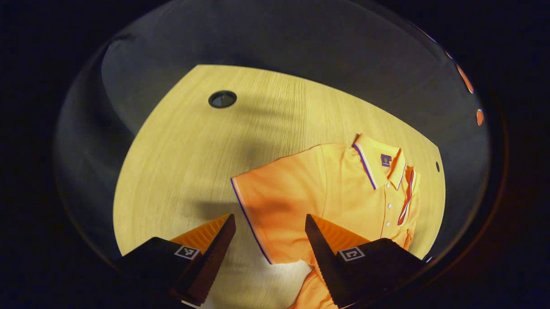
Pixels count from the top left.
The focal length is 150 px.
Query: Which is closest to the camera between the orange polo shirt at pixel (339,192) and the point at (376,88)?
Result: The orange polo shirt at pixel (339,192)
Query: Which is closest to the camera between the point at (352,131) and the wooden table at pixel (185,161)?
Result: The wooden table at pixel (185,161)
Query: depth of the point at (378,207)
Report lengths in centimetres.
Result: 20.4 centimetres
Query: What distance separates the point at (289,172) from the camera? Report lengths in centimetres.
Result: 21.0 centimetres
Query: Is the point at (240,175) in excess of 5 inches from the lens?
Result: Yes
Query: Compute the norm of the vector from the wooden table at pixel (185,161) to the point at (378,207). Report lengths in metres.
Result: 0.348 metres
